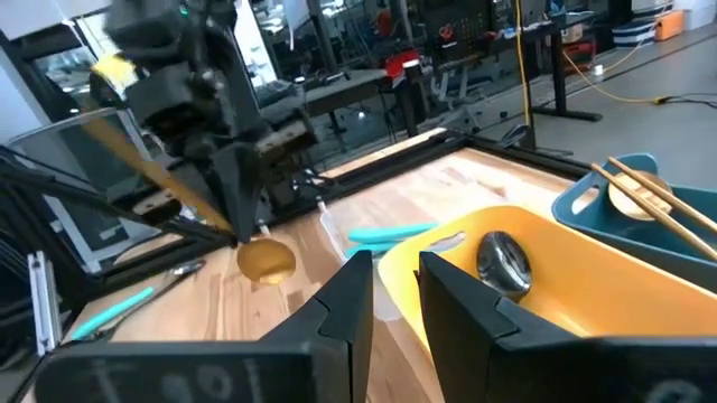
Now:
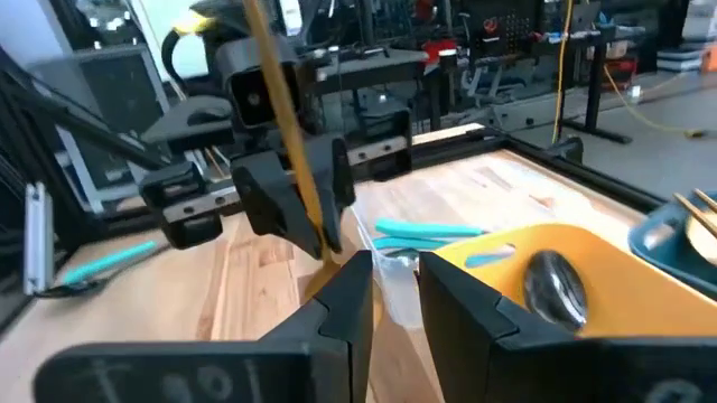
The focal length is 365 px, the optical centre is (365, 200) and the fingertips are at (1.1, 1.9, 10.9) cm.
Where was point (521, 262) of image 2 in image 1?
[473, 245]
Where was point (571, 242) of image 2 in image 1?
[512, 221]
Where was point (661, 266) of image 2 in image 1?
[584, 230]
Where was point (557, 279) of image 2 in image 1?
[502, 254]
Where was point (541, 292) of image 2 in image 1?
[489, 267]
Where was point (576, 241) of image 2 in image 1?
[515, 219]
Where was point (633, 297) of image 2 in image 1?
[563, 258]
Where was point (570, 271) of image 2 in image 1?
[514, 246]
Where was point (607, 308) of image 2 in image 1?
[548, 272]
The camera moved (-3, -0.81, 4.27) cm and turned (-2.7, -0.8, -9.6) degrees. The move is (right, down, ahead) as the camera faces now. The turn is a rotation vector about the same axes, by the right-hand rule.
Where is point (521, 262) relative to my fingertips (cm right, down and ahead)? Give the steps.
Same point in image 1: (473, 245)
Lens distortion: small
With the camera's turn undone = (473, 245) rotated by (2.7, 0.8, 9.6) degrees = (470, 246)
Shift in x = 470 - 521 = -51 px
Pixels from centre = 470 - 365 = 105 px
Depth = (focal length × move right - pixels from centre × move ahead) / shift = (365 × (-3) - 105 × 4.27) / (-51) = (-1095 - 448.35) / (-51) = -1543.35 / (-51) = 30.3 cm
Right of the camera = (x - centre x) × depth / focal length = (521 - 365) × 30.3 / 365 = 13.0 cm
Down from the camera = (y - centre y) × depth / focal length = (262 - 200) × 30.3 / 365 = 5.1 cm
From the fingertips = (right, down, depth) - fingertips = (13.0, 5.1, 30.3) - (1.1, 1.9, 10.9) = (11.9, 3.2, 19.4) cm
Between the fingers? no
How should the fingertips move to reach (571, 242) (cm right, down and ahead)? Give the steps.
Same point in image 1: (512, 221)
Lens distortion: small
With the camera's turn undone = (512, 221) rotated by (2.7, 0.8, 9.6) degrees = (513, 229)
Shift in x = 513 - 571 = -58 px
Pixels from centre = 513 - 365 = 148 px
Depth = (focal length × move right - pixels from centre × move ahead) / shift = (365 × (-3) - 148 × 4.27) / (-58) = (-1095 - 631.96) / (-58) = -1726.96 / (-58) = 29.8 cm
Right of the camera ≈ 17.0 cm
Down from the camera ≈ 3.4 cm
From the fingertips = (right, down, depth) - fingertips = (17.0, 3.4, 29.8) - (1.1, 1.9, 10.9) = (15.9, 1.5, 18.9) cm
Between the fingers? no
